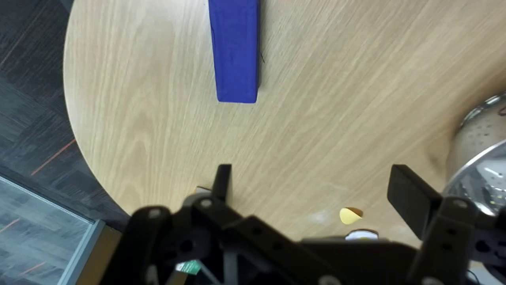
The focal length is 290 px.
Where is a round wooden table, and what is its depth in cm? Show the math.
Pixel: (138, 99)
Endpoints: (70, 122), (456, 122)
Apparent size = 456 - 70 = 386 px
Actual size ≈ 56.1 cm
Distance = focal length × actual size / apparent size = 290 × 56.1 / 386 = 42.1 cm
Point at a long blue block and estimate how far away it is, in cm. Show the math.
Pixel: (236, 52)
Endpoints: (212, 51), (259, 51)
Apparent size = 259 - 212 = 47 px
Actual size ≈ 5.3 cm
Distance = focal length × actual size / apparent size = 290 × 5.3 / 47 = 32.7 cm
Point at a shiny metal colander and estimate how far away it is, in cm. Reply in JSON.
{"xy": [484, 154], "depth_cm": 30.8}
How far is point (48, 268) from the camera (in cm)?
255.8
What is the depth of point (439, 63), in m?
0.354
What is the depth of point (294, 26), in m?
0.328
